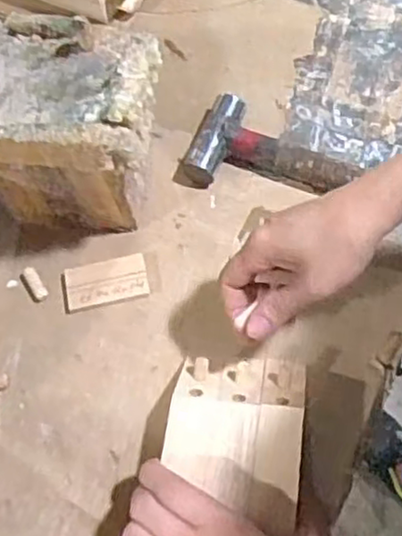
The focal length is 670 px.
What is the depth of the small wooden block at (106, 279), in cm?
54.3
